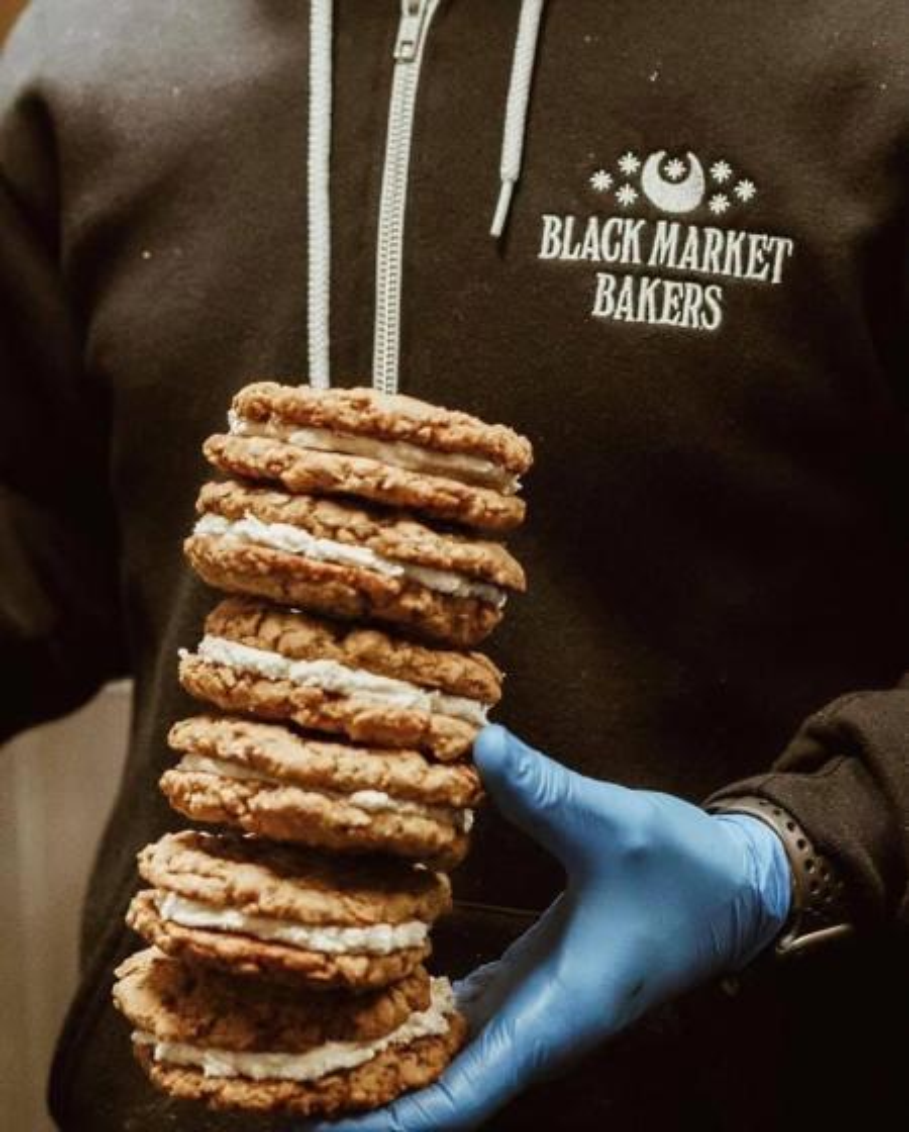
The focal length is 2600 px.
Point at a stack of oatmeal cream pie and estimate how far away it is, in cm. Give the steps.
Pixel: (326, 752)
Edge pixels: (265, 1110), (380, 395)
Span in the image = sqrt((380 - 265)^2 + (1110 - 395)^2) = 724 px
True span: about 21.5 cm
Distance from the camera = focal length * true span / span in the image = 2600 * 21.5 / 724 = 77.2 cm
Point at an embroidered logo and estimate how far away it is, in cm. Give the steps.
Pixel: (669, 241)
Edge pixels: (540, 233), (794, 247)
Span in the image = sqrt((794 - 540)^2 + (247 - 233)^2) = 254 px
True span: about 9.1 cm
Distance from the camera = focal length * true span / span in the image = 2600 * 9.1 / 254 = 93.1 cm
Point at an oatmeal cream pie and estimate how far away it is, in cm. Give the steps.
Pixel: (283, 1038)
Edge pixels: (122, 1013), (453, 1054)
Span in the image = sqrt((453 - 122)^2 + (1054 - 1013)^2) = 334 px
True span: about 10.1 cm
Distance from the camera = focal length * true span / span in the image = 2600 * 10.1 / 334 = 78.6 cm
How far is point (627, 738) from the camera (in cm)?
94.2
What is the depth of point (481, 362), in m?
0.943
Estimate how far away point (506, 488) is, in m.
0.794
